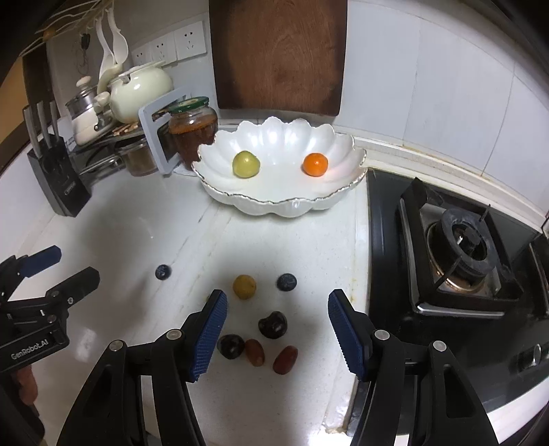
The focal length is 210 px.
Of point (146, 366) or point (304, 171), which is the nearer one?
point (146, 366)

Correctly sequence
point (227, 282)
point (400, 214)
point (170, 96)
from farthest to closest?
point (170, 96) → point (400, 214) → point (227, 282)

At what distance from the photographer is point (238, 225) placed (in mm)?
305

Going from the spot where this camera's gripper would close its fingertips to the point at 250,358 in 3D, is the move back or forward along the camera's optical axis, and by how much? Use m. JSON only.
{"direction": "forward", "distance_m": 0.050}

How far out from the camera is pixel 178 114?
309 mm

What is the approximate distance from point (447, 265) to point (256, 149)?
1.302 ft

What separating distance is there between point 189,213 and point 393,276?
0.318m

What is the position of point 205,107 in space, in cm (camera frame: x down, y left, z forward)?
(-24.2, 13.6, 32.7)

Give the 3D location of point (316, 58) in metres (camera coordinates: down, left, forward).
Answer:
(-0.318, -0.070, 0.275)

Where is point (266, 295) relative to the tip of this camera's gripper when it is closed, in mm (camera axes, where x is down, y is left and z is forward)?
(31, 14, 104)

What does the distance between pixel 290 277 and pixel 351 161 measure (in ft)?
0.758

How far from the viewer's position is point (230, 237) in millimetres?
290

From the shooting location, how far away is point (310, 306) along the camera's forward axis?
22.3cm

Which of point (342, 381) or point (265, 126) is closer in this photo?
point (342, 381)

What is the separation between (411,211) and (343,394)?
0.249 m

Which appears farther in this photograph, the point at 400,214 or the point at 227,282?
the point at 400,214

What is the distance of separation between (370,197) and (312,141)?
17.1 cm

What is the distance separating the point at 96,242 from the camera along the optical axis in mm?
294

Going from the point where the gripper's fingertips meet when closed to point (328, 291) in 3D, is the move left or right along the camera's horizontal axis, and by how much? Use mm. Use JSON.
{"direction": "right", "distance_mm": 58}

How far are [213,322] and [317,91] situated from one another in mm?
405

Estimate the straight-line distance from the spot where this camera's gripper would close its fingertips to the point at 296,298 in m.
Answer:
0.108

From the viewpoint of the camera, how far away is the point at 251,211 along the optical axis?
272 mm

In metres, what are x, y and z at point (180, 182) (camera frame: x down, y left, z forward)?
(-0.109, 0.197, 0.388)

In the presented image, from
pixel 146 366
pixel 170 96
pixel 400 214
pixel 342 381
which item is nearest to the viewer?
pixel 146 366

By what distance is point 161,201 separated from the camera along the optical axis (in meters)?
0.353

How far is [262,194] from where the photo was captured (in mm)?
333

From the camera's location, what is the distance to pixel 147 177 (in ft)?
1.365
